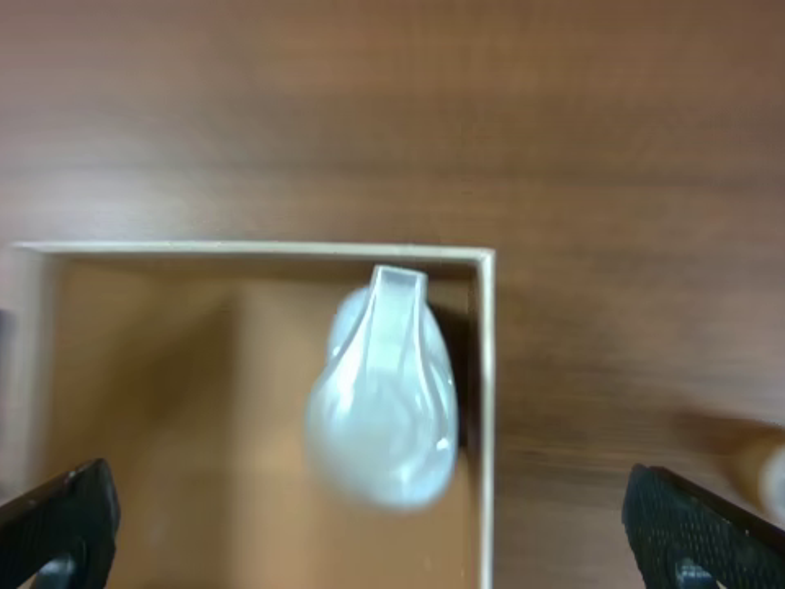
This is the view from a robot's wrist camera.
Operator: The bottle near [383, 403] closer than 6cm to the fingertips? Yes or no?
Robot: yes
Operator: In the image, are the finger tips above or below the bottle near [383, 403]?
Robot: below
